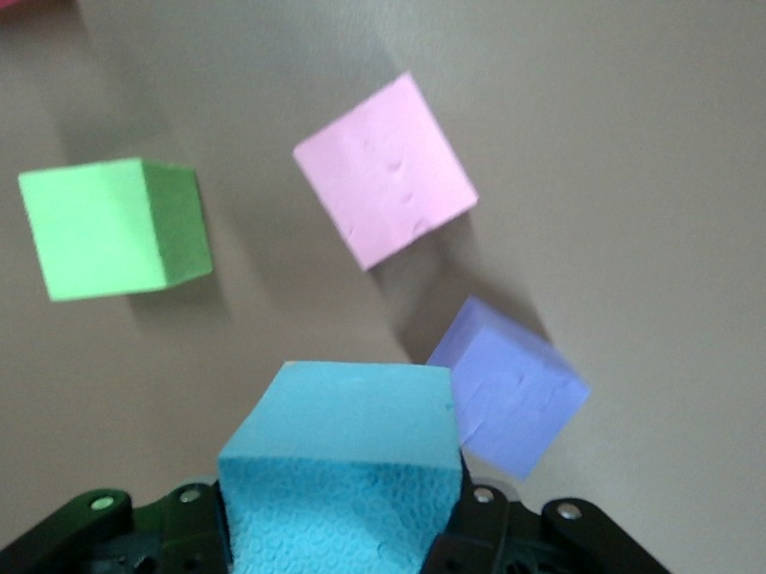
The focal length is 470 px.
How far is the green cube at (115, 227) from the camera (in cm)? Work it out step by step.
Actual span ≈ 6.0 cm
Edges: (107, 162), (124, 293)
Span in the image = √((124 − 107)² + (293 − 162)²) = 132 px
Depth = focal length × actual span ÷ span in the image = 470 × 6.0 ÷ 132 = 21.4 cm
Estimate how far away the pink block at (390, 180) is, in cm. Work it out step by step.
Actual span ≈ 6.2 cm
Edges: (349, 111), (423, 234)
Span in the image = √((423 − 349)² + (234 − 111)²) = 144 px
Depth = focal length × actual span ÷ span in the image = 470 × 6.2 ÷ 144 = 20.2 cm
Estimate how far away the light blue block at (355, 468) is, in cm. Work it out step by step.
Actual span ≈ 5.7 cm
Edges: (219, 468), (460, 468)
Span in the image = 460 − 219 = 241 px
Depth = focal length × actual span ÷ span in the image = 470 × 5.7 ÷ 241 = 11.1 cm
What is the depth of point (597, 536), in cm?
9.8
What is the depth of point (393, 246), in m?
0.21
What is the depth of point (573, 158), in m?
0.25
